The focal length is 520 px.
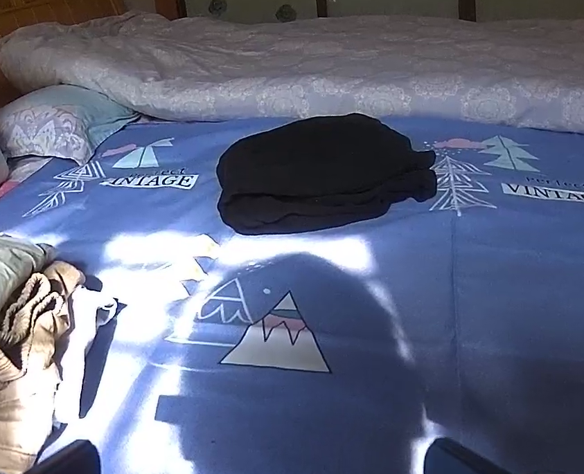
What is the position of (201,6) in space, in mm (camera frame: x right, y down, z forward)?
(-415, -1125, 2266)

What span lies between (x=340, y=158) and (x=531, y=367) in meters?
0.362

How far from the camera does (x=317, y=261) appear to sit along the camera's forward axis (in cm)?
51.2

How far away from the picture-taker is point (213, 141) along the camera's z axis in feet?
2.786

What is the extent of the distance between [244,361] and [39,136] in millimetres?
750

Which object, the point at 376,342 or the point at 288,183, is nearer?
the point at 376,342

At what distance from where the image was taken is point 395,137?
677mm

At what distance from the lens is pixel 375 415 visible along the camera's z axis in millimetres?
331

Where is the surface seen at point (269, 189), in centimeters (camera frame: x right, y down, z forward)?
(-2.5, -5.5, 59.1)

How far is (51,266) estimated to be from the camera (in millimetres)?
437

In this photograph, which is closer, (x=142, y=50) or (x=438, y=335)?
(x=438, y=335)

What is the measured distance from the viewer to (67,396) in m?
0.330

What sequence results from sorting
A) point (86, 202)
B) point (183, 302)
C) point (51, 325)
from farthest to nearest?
1. point (86, 202)
2. point (183, 302)
3. point (51, 325)

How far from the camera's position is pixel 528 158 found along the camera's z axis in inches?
28.58

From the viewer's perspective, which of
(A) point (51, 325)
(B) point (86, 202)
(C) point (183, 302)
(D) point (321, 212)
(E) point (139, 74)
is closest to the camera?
(A) point (51, 325)

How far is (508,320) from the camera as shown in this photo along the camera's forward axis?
0.406 metres

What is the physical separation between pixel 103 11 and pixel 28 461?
1.722 metres

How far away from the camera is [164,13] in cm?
224.6

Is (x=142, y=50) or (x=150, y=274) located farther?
(x=142, y=50)

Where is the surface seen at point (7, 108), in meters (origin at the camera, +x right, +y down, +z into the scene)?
(-0.603, -0.301, 0.964)

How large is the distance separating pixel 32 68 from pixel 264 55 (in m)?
0.575

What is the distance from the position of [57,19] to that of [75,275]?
129.9cm

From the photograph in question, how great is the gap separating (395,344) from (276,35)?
48.06 inches
